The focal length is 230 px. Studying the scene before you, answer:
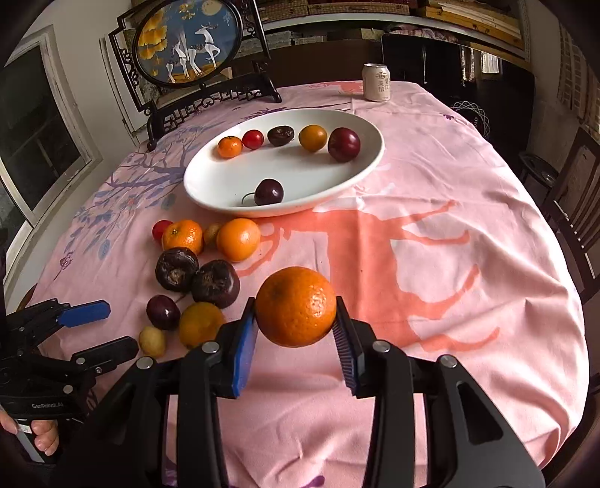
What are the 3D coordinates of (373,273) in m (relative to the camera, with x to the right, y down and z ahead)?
(0.059, 0.022, 0.171)

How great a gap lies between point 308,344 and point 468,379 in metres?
0.072

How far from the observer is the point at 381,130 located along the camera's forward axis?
12.52 inches

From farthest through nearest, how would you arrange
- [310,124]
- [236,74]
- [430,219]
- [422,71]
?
[422,71], [236,74], [310,124], [430,219]

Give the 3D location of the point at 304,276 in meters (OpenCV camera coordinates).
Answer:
(0.003, 0.015, 0.107)

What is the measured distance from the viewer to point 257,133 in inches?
12.25

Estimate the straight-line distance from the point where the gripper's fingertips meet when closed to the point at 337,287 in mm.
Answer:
52

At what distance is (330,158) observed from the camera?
0.277 meters

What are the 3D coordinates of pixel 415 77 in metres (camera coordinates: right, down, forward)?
(1.720, -2.425, 2.366)

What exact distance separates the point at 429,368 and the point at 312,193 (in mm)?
202

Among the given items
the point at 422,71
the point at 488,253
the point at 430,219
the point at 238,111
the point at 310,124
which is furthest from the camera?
the point at 422,71

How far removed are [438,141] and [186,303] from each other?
0.388 meters

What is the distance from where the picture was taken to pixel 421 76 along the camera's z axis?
2.304 metres

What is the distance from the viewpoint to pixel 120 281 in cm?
21.4

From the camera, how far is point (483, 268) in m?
0.146

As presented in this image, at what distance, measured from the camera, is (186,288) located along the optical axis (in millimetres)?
186

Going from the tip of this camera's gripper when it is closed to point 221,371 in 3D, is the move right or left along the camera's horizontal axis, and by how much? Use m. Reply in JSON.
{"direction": "left", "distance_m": 0.027}

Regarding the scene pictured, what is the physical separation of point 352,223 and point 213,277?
130 millimetres

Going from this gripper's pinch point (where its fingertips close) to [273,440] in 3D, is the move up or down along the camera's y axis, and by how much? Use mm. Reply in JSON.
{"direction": "down", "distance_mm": 76}

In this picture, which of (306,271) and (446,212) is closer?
(306,271)

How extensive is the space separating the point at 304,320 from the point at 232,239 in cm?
11.4

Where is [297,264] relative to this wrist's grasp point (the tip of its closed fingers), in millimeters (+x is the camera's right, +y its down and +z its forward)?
(0, -20, 63)

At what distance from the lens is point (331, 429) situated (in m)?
0.100

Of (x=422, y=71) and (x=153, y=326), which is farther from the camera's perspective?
(x=422, y=71)

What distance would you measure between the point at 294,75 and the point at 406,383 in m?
1.357

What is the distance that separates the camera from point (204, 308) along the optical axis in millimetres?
146

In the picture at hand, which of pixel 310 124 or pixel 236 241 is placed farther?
pixel 310 124
